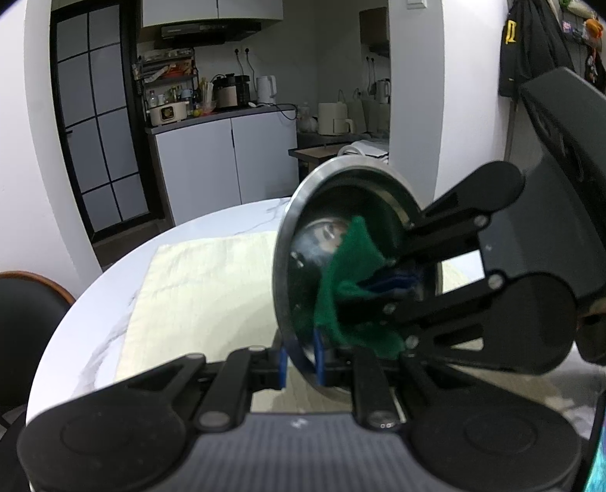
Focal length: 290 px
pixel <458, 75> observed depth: 29.3 inches
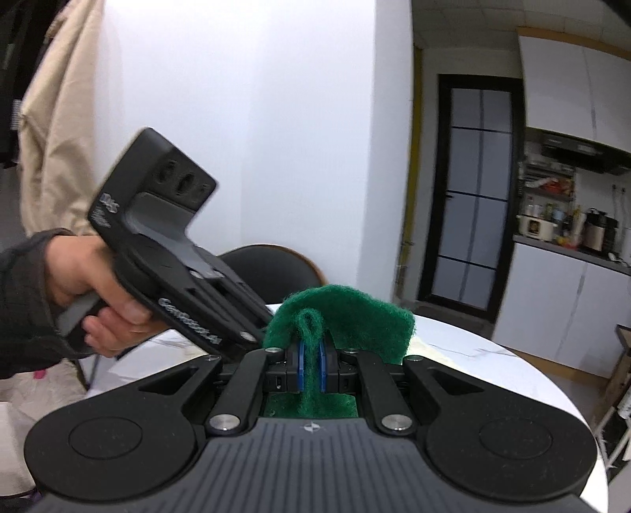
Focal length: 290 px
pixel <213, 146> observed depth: 27.7 inches
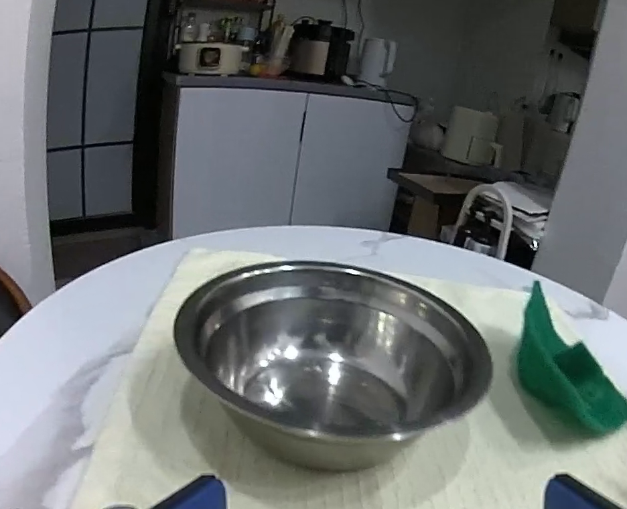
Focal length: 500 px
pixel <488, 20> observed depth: 78.6 inches
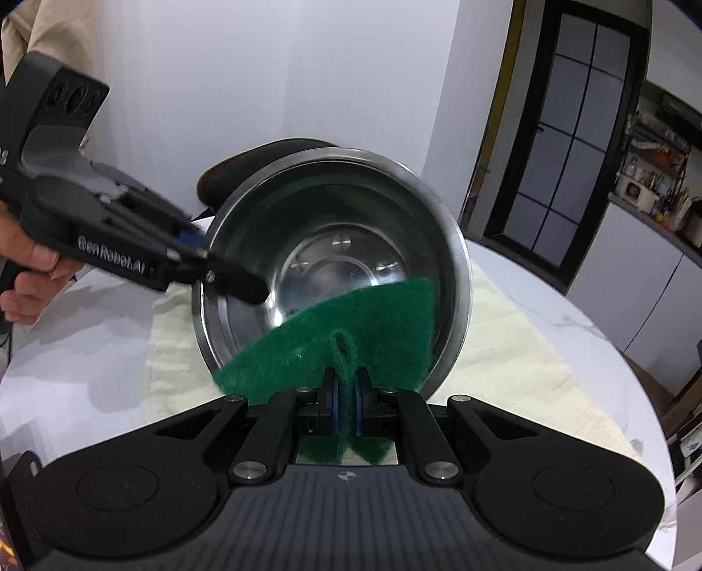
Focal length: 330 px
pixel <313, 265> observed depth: 7.0 inches
